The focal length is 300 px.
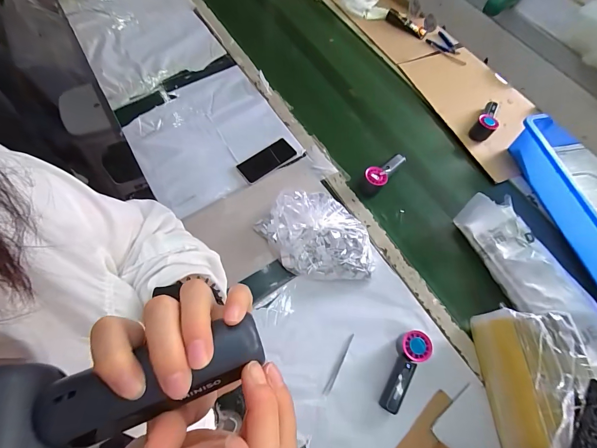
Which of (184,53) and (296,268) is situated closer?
(296,268)

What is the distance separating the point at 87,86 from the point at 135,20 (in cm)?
39.5

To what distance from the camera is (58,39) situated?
1263mm

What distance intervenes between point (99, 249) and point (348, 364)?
0.535 meters

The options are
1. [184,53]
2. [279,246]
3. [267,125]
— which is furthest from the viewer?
[184,53]

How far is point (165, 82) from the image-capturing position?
91.2 cm

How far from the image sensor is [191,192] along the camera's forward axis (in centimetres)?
76.6

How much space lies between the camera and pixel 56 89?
136.7cm

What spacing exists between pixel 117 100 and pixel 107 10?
394mm

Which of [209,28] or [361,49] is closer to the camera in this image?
[209,28]

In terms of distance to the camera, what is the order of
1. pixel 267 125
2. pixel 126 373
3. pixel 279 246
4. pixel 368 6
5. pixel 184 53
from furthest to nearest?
pixel 368 6 → pixel 184 53 → pixel 267 125 → pixel 279 246 → pixel 126 373

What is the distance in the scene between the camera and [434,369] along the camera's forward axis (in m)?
0.610

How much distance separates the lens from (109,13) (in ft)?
3.314

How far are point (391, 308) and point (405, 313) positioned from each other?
3.1cm

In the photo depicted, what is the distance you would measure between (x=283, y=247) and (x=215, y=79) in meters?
0.594

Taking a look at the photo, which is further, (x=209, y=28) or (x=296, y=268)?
(x=209, y=28)

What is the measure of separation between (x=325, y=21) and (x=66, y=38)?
1074mm

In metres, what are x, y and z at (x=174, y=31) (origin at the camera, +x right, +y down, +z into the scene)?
(-0.417, -0.647, 1.017)

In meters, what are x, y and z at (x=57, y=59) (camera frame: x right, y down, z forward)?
(-1.042, -0.711, 1.308)

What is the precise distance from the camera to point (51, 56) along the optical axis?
129.9cm

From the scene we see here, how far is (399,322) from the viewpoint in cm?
65.1

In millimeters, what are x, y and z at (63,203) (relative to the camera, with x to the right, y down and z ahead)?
(-202, -17, 260)

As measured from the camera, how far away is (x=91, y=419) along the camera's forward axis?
0.140 m
